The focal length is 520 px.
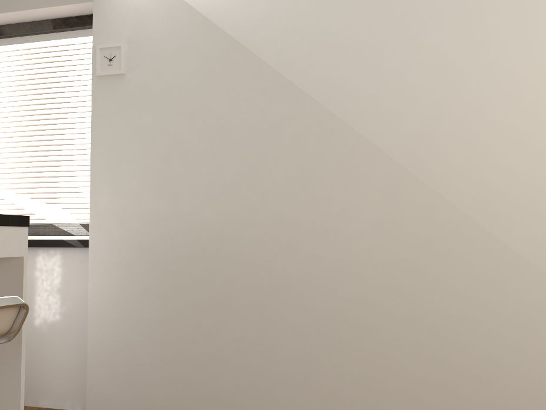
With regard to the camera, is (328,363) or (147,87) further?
(147,87)

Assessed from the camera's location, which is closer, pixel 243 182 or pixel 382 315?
pixel 382 315

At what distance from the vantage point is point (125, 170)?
2995 mm

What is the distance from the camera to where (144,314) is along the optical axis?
9.56 feet

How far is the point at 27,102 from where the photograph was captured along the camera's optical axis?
1155 centimetres

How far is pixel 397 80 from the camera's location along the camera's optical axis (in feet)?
8.67

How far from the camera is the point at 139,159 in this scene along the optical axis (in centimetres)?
298

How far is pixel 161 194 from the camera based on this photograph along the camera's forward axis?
9.61 ft

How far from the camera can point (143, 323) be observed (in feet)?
9.55

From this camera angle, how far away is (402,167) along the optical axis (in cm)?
261

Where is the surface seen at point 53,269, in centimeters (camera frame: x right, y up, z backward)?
(-134, -39, -320)

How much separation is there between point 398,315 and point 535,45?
1.45m

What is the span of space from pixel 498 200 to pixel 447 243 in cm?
31

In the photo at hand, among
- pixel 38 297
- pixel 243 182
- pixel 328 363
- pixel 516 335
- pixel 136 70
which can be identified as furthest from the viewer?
pixel 38 297

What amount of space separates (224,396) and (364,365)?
0.76m

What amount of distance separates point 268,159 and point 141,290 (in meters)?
1.02

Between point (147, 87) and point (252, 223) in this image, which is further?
point (147, 87)

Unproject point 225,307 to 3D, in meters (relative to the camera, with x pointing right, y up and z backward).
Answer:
(-0.25, -0.55, -2.80)

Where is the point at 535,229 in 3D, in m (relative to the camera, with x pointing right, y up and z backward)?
(1.23, -0.12, -2.44)

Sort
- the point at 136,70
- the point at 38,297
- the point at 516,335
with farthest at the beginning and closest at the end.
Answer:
the point at 38,297 > the point at 136,70 > the point at 516,335

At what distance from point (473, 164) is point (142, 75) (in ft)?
6.10

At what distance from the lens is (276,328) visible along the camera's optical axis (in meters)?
2.72

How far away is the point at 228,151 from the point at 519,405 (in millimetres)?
1891
